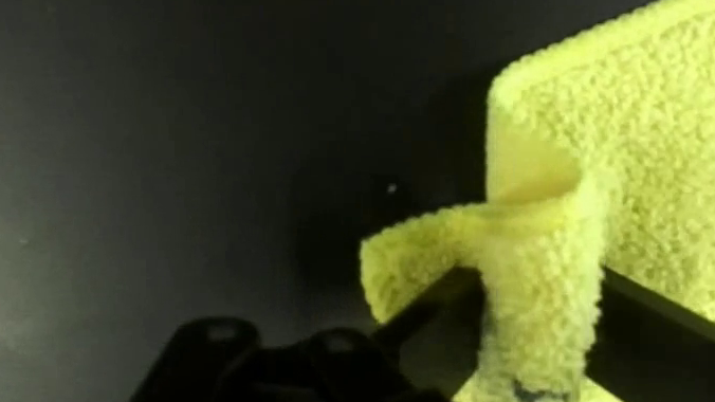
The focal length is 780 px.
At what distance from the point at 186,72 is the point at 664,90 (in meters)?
0.095

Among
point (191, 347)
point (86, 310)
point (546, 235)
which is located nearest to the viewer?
point (191, 347)

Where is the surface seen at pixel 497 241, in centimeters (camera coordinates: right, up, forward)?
(2.6, -0.8, 14.6)

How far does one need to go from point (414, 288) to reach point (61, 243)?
0.073 meters

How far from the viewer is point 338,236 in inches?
6.42

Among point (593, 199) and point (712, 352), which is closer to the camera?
point (712, 352)

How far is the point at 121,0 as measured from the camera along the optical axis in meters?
0.150

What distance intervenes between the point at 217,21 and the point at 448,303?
70 millimetres

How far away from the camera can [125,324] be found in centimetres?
16.7

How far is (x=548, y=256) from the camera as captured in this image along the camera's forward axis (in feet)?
0.473

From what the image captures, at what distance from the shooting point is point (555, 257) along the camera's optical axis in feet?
0.473

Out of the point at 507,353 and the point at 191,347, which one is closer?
the point at 191,347

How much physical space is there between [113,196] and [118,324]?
28mm

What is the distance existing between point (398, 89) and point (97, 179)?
0.063m

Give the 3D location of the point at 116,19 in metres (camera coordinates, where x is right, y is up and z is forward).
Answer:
(-0.046, 0.035, 0.151)

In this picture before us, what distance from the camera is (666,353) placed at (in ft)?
0.457

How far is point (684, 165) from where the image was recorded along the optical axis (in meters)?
0.157

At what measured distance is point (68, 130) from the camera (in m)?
0.156

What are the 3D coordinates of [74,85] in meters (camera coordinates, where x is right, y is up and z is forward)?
(-0.056, 0.023, 0.154)

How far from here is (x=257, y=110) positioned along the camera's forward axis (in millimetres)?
156

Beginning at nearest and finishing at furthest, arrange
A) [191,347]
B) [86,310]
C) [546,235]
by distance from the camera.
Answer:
[191,347], [546,235], [86,310]

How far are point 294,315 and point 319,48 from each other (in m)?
0.057
